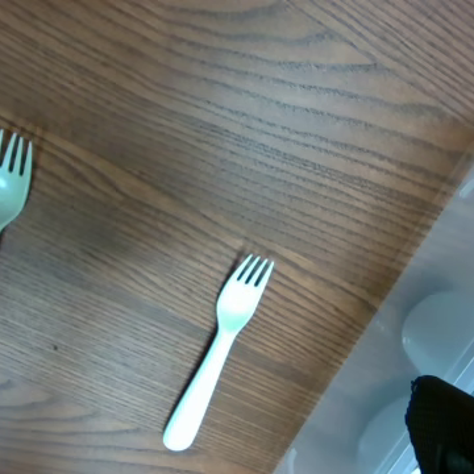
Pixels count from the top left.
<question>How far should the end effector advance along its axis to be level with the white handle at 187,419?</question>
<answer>The white handle at 187,419: 14.1cm.</answer>
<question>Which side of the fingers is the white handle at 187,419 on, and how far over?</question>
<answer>For the white handle at 187,419: 0.9cm to the left.</answer>
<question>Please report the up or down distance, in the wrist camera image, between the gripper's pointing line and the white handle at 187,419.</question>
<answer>Target offset 17.2cm down.</answer>
